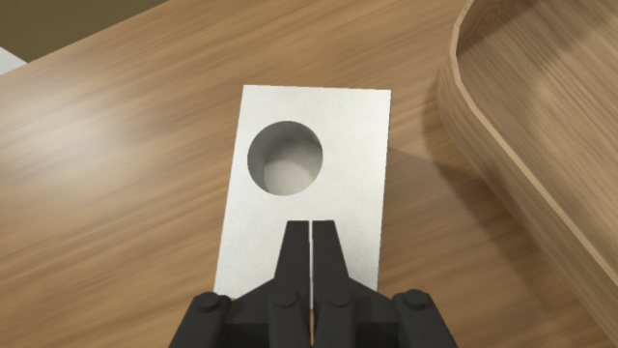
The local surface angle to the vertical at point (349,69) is 90°.
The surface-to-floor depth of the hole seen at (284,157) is 2.6 cm.
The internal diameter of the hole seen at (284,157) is 2.9 cm.
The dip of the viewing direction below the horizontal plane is 74°.
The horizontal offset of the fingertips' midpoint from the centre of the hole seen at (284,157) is 4.0 cm.
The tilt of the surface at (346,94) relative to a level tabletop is 1°.
